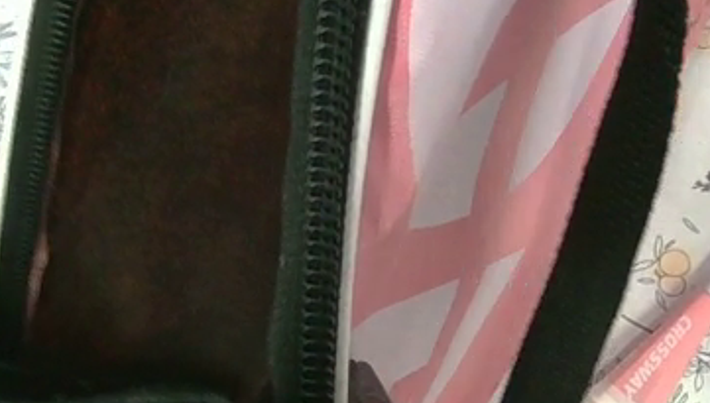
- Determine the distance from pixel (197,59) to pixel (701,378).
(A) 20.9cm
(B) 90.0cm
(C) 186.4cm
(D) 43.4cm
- (A)
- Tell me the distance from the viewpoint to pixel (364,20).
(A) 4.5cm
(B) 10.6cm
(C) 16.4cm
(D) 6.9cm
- (B)
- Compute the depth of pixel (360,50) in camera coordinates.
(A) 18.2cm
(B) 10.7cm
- (B)
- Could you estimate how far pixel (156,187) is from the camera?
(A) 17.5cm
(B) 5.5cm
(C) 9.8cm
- (A)
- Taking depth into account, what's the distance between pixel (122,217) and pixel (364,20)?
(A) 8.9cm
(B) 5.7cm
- (A)
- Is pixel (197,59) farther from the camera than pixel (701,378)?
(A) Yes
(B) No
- (B)
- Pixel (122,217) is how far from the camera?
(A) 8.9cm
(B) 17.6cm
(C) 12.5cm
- (B)
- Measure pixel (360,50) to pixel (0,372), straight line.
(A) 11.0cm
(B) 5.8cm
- (A)
